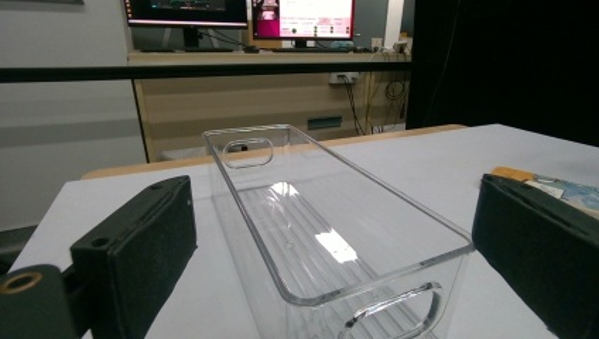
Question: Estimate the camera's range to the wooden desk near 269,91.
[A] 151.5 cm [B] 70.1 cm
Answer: [A] 151.5 cm

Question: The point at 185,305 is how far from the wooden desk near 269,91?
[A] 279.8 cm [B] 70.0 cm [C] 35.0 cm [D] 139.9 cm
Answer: [D] 139.9 cm

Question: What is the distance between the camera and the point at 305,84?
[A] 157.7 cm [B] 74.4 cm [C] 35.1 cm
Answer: [A] 157.7 cm

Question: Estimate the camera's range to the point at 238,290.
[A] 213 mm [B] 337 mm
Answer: [A] 213 mm

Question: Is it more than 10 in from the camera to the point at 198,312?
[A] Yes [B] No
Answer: [B] No

